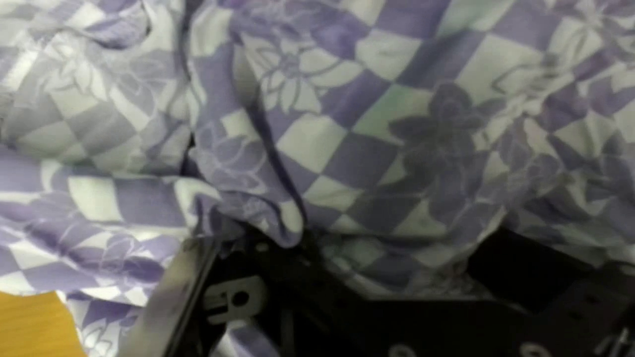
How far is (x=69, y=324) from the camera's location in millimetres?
210

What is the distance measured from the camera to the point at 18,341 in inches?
8.60

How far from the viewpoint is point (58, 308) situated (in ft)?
0.678
